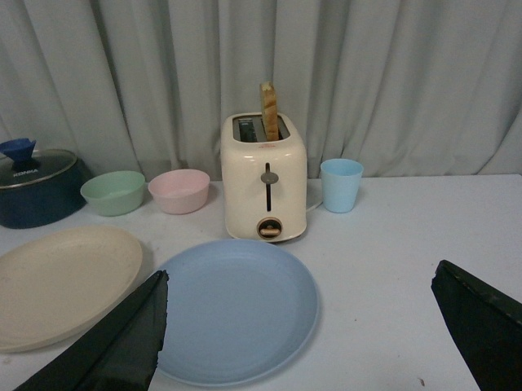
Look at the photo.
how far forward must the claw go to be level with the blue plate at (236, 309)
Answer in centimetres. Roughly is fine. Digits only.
22
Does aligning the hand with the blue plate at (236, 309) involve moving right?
No
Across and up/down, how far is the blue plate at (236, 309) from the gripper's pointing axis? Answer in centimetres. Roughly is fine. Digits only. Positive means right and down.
(-4, 26)
